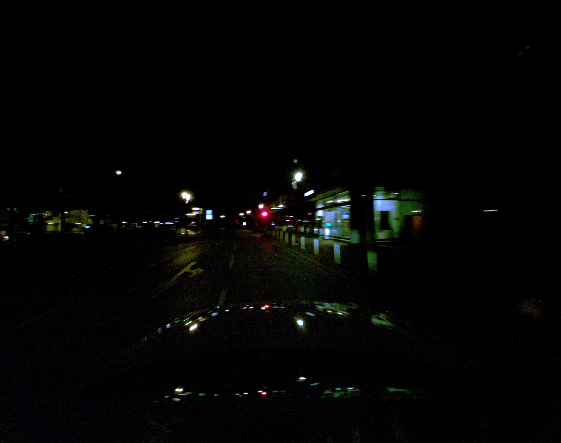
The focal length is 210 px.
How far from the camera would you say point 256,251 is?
11.6 meters

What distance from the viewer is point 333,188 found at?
1289 cm

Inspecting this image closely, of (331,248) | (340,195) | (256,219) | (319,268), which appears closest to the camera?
(319,268)

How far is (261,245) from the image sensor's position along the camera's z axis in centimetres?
1458

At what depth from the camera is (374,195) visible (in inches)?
501

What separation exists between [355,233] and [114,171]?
53.9 feet

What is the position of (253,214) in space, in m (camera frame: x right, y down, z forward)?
(-10.63, -2.05, 72.62)

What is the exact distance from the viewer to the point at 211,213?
33.6 metres

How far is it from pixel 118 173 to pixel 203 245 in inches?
291

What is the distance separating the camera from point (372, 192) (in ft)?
42.1

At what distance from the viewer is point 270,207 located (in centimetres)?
3759

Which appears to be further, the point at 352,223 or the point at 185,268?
the point at 352,223

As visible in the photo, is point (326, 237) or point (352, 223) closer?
point (352, 223)

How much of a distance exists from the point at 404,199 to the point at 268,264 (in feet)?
33.6

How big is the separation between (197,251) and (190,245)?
3795 millimetres

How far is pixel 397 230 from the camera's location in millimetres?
13261

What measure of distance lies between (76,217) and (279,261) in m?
58.5

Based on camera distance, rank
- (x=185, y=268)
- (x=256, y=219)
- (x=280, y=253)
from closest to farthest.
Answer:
(x=185, y=268) < (x=280, y=253) < (x=256, y=219)

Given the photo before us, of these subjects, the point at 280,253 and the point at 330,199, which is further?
the point at 330,199

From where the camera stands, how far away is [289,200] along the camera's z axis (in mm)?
24347

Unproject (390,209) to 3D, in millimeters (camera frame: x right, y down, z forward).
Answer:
(6924, -666, 13736)

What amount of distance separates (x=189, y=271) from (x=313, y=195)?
11.0 meters

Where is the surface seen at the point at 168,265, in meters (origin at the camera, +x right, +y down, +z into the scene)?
(-4.47, 1.72, 8.12)
